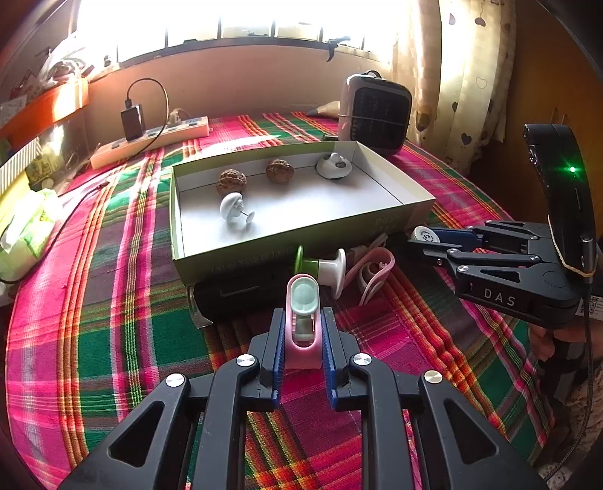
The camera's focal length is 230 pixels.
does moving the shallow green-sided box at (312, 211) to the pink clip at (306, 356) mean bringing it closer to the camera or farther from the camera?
closer
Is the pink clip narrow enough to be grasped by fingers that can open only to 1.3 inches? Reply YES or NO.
YES
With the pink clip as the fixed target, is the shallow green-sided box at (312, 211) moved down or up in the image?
down
